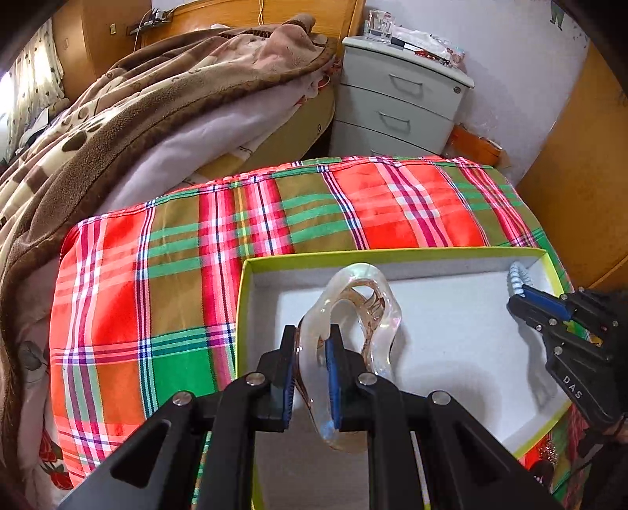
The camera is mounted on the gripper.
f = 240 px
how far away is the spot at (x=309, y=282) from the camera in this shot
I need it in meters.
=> 0.147
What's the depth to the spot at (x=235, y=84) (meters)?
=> 0.327
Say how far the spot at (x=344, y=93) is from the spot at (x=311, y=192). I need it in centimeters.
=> 66.3
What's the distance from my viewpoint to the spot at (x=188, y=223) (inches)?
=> 6.6
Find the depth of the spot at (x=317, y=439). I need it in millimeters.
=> 109
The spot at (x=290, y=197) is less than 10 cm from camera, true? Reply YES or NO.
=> NO
